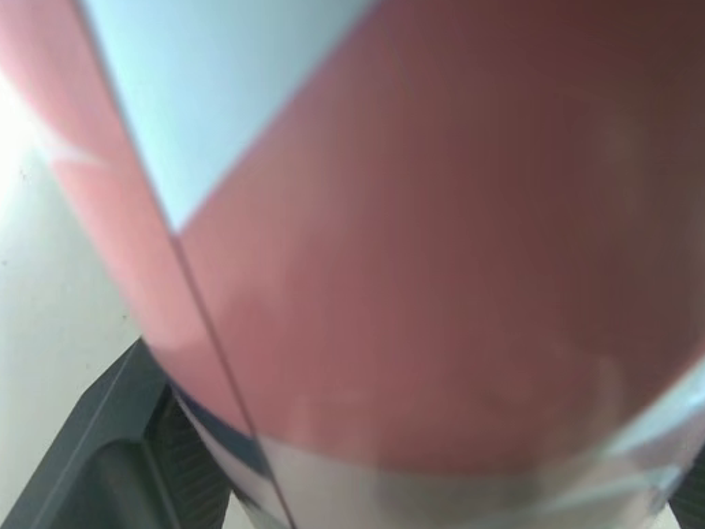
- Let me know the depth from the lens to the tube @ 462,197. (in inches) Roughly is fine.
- 2in
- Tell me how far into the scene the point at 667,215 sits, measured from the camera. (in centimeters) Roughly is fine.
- 5cm
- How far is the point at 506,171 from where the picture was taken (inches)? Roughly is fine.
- 2in
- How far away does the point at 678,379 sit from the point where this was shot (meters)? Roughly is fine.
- 0.06m
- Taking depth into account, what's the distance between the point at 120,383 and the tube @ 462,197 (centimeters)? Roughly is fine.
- 5cm
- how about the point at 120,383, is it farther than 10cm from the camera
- no
